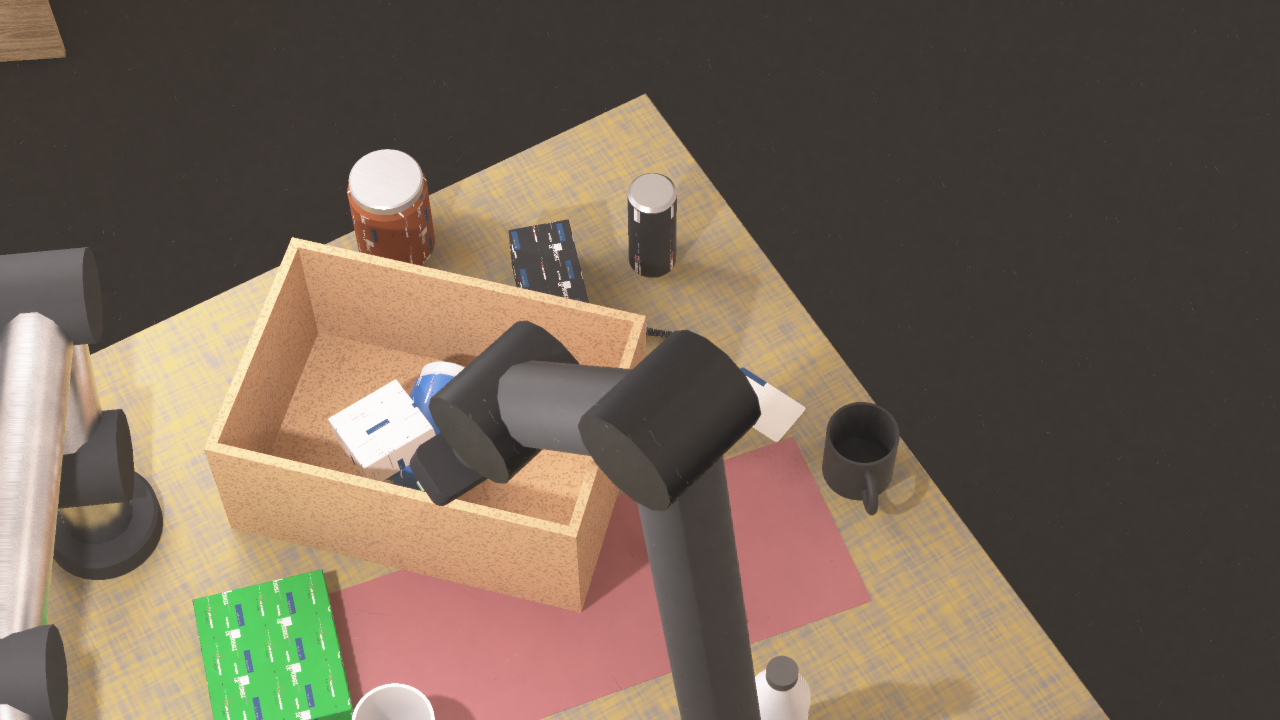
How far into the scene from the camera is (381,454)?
2336 mm

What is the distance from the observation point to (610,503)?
2.402 meters

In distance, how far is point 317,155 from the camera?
3.710 meters

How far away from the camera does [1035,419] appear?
3448mm

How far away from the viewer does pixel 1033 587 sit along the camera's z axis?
330.5 cm

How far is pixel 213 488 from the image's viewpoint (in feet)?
8.028

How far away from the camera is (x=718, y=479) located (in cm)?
166.4

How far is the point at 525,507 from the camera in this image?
2428mm

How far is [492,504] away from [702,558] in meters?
0.739

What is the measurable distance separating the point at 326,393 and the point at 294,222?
3.890 feet

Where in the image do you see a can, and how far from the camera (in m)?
(652,224), 2.486 m

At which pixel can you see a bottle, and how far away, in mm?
[782, 691], 2140 mm

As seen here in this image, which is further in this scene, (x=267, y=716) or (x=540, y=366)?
(x=267, y=716)

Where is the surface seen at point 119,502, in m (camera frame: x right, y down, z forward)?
(-0.514, 0.141, 2.291)

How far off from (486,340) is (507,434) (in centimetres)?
70.5

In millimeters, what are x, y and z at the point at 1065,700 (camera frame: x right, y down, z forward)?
(425, 340, 2316)

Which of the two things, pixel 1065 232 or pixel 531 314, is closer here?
pixel 531 314

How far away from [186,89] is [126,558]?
1.566m

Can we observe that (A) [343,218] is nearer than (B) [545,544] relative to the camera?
No
